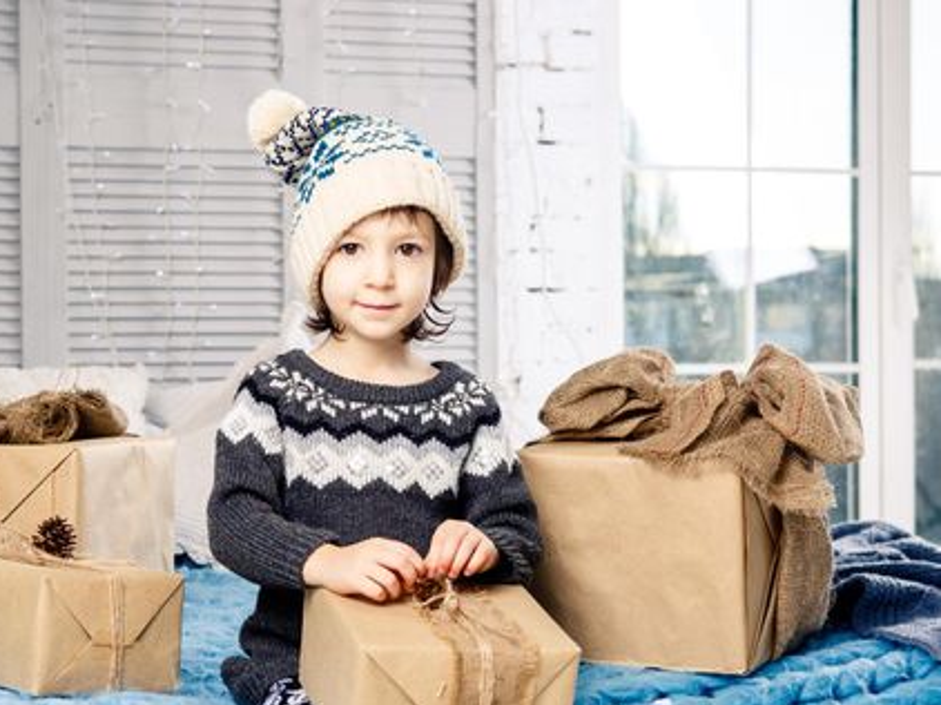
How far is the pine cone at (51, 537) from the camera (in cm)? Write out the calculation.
Edges: (31, 538), (77, 538)
Physical span ≈ 4.8 cm
Span in pixels = 77 − 31 = 46 px
Focal length ≈ 1530 px
Depth = focal length × physical span / span in pixels = 1530 × 4.8 / 46 = 159.7 cm
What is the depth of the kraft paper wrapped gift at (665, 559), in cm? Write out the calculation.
Edges: (542, 559), (776, 557)
Physical span ≈ 23.3 cm
Span in pixels = √((776 − 542)² + (559 − 557)²) = 234 px
Depth = focal length × physical span / span in pixels = 1530 × 23.3 / 234 = 152.3 cm
